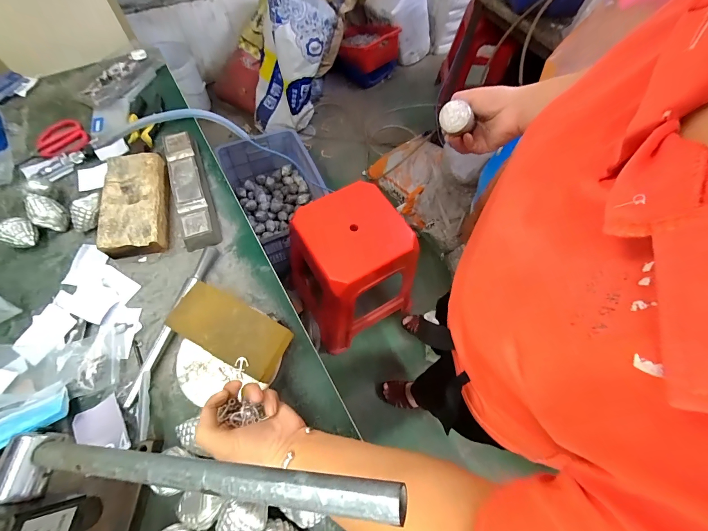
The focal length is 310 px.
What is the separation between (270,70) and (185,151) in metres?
1.069

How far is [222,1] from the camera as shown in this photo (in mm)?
1389

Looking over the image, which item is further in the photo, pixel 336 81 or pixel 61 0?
pixel 336 81

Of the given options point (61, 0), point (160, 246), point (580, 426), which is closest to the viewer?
point (580, 426)

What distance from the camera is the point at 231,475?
19.8 cm

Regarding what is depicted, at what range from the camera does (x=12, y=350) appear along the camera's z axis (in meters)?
0.440

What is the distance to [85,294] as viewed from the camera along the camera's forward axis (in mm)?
478

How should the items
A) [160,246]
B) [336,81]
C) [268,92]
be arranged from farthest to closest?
[336,81] → [268,92] → [160,246]

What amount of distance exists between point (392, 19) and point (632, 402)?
1.792 meters

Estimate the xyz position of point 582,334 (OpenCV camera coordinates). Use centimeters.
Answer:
(10.0, 3.0, 13.7)

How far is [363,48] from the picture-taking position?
1.536 metres

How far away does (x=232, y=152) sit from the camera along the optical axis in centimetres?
127.2

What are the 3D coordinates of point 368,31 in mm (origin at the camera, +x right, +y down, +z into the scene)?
(73, -1140, 1524)

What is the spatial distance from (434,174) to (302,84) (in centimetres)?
67.4

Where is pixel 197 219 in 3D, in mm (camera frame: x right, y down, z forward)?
(-257, -75, 516)

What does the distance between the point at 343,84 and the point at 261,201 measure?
2.627 feet

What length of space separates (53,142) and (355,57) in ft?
4.529

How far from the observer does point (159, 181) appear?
534 mm

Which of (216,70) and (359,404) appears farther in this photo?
(216,70)

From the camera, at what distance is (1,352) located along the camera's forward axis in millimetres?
437

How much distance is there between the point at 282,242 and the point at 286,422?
862 millimetres

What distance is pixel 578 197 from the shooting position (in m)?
0.195

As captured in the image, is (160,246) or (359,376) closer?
(160,246)
